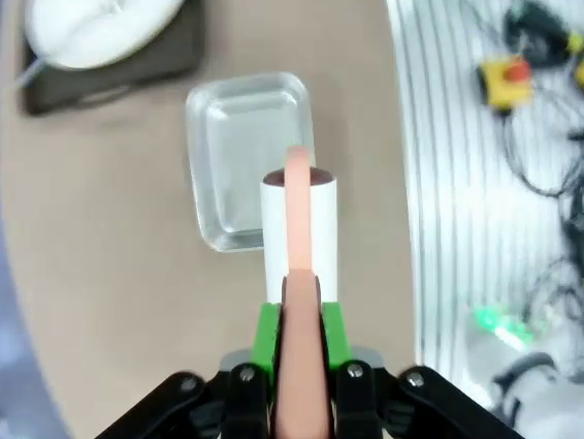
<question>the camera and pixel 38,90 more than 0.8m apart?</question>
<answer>nope</answer>
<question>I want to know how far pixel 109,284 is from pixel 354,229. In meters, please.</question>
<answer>0.335</answer>
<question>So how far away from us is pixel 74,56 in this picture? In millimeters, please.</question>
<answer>407</answer>
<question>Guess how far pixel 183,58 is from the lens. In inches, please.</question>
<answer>16.8</answer>
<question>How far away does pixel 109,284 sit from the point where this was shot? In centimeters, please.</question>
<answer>46.9</answer>
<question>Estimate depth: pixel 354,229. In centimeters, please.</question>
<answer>45.1</answer>
